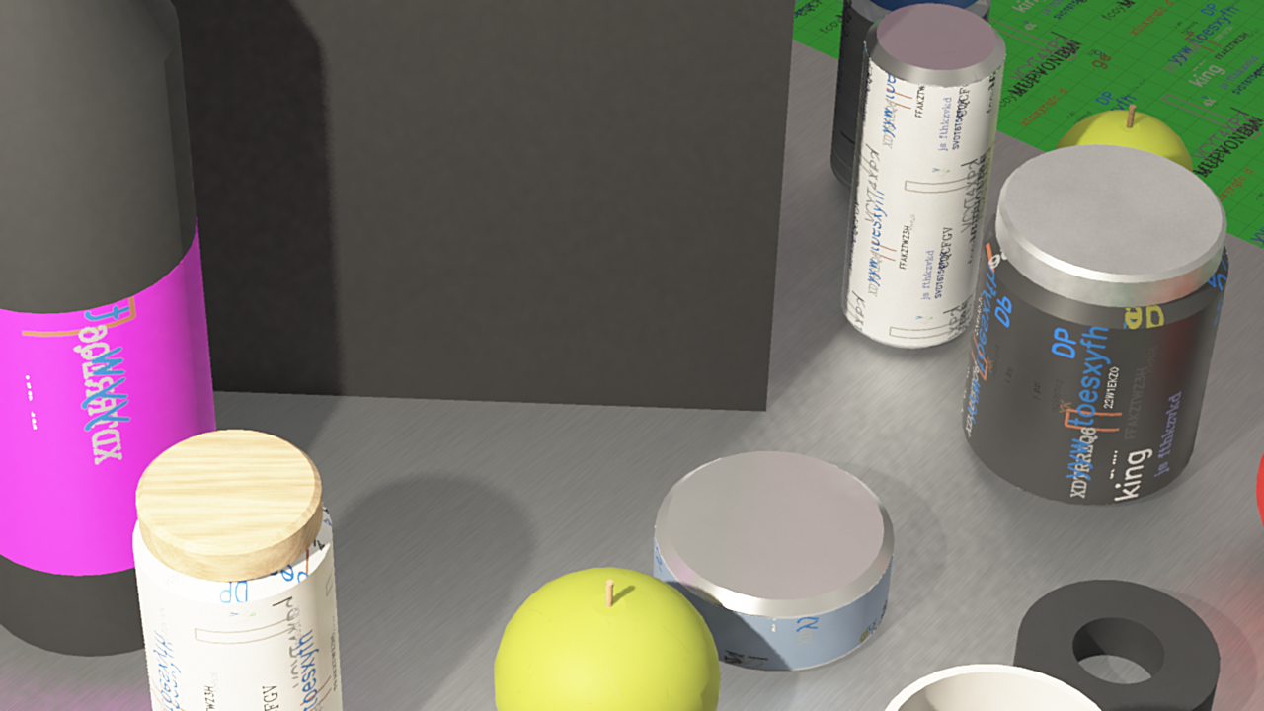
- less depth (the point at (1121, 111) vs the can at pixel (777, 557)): the can at pixel (777, 557)
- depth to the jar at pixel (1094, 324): 103 centimetres
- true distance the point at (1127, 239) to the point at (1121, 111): 18 centimetres
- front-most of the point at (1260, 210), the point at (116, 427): the point at (116, 427)
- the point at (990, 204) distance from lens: 123 centimetres
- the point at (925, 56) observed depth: 108 centimetres
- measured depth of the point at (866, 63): 109 centimetres
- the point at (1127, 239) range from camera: 103 centimetres
